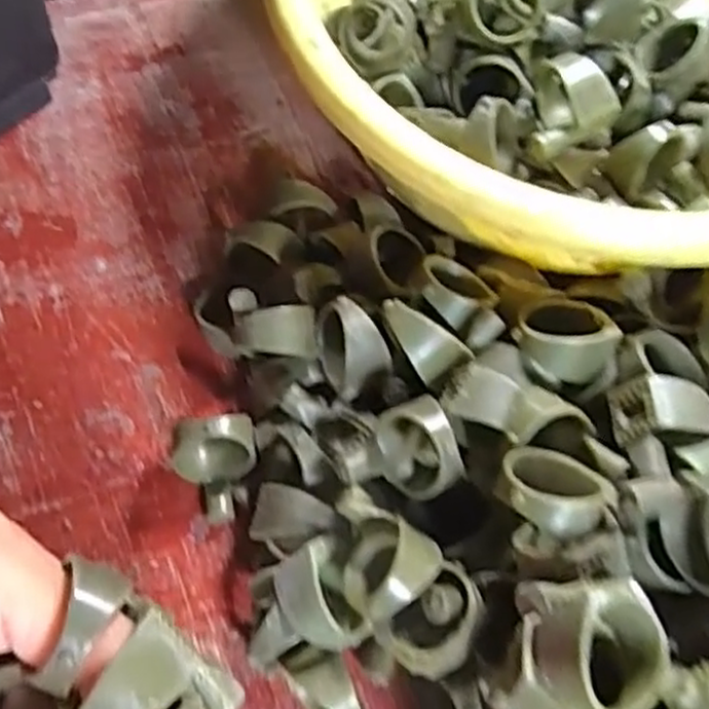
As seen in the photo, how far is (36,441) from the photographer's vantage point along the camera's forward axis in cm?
25.1

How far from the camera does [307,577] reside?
0.21 metres

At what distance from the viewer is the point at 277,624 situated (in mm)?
208

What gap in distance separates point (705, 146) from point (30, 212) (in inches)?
9.46

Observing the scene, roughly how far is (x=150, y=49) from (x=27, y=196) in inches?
3.38

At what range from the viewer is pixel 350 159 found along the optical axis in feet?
1.01

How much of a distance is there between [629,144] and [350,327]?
0.379 ft

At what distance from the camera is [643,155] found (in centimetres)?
25.6

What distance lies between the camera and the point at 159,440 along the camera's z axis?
0.832 feet

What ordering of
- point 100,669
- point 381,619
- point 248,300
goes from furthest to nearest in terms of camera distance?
point 248,300 > point 381,619 > point 100,669

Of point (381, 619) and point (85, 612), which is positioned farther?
point (381, 619)

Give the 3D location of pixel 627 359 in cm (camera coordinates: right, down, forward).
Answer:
(7.5, 0.1, 21.8)

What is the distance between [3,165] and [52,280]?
57 millimetres

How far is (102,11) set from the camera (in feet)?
1.08

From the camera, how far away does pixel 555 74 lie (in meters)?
0.25

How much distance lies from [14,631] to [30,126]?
8.45 inches

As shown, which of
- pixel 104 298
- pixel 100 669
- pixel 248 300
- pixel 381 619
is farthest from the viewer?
pixel 104 298

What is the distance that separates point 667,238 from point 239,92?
18.5 cm

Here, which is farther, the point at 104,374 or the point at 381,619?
the point at 104,374

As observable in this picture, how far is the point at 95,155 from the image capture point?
29.9cm

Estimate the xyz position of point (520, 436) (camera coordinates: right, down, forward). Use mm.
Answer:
(42, 20, 199)

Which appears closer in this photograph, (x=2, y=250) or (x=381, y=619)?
(x=381, y=619)

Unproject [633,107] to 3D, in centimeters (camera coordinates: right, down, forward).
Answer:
(9.6, -8.6, 26.6)
